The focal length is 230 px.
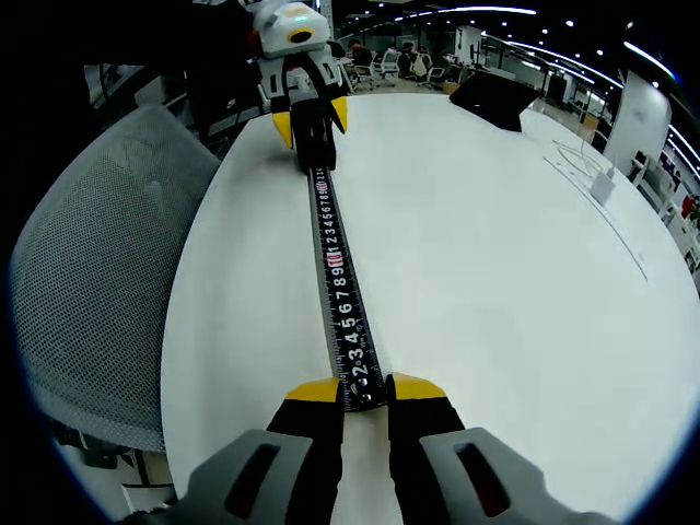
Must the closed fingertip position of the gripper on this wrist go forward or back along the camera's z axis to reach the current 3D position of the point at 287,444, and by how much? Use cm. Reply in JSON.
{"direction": "back", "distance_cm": 7.5}

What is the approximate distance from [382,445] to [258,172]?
1.086 feet

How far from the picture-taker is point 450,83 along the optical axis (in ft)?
10.823

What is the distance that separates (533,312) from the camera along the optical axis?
14.1 cm

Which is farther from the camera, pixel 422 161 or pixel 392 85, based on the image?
pixel 392 85

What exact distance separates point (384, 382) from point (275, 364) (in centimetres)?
7.0

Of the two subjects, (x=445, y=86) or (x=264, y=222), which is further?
(x=445, y=86)

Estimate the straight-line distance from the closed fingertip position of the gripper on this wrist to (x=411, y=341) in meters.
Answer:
0.036

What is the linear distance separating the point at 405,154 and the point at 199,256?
275 millimetres

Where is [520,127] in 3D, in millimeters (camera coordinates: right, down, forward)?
(366, -321, 359)

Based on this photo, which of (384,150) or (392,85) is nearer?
(384,150)

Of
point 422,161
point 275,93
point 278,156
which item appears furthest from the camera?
point 278,156

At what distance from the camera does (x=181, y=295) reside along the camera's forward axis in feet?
0.556

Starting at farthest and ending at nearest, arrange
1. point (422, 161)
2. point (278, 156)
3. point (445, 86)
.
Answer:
point (445, 86), point (278, 156), point (422, 161)

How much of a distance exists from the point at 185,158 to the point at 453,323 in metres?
0.413

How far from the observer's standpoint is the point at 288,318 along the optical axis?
15.4 centimetres

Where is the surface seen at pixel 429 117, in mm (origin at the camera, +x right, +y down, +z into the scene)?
(142, -305, 382)

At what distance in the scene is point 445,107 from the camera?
17.32 inches

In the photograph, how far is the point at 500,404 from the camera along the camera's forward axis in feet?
0.353

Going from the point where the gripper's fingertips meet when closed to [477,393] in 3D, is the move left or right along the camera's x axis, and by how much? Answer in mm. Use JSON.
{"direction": "right", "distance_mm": 69}

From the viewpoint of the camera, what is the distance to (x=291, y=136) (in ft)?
0.762

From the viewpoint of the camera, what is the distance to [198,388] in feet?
0.399

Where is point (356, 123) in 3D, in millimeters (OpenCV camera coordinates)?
(-5, -265, 365)

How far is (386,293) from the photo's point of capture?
0.161m

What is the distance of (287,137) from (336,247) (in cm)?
16.3

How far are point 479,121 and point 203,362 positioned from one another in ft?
1.969

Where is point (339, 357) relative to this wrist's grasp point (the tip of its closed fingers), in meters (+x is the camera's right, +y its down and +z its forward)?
(-0.015, -0.011, 0.001)
